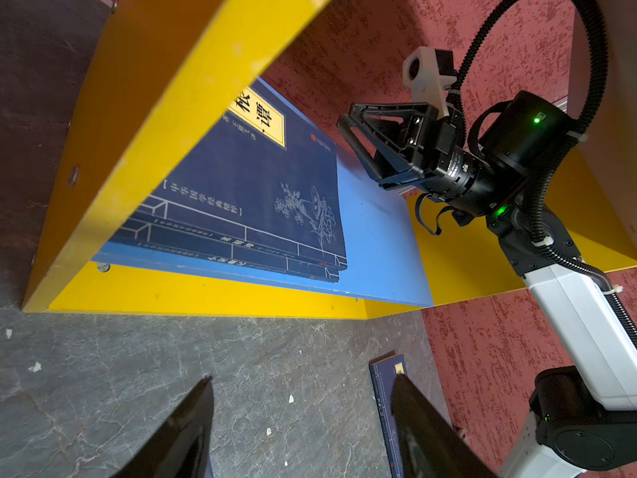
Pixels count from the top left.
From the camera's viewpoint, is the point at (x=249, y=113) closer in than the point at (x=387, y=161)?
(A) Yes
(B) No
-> A
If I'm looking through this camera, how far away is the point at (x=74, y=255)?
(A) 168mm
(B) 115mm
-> B
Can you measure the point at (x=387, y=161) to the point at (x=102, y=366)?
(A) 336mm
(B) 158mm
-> A
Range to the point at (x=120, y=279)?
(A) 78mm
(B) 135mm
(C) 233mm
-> C
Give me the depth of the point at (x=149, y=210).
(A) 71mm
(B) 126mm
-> B
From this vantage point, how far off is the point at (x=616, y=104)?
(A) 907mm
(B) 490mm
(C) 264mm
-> C
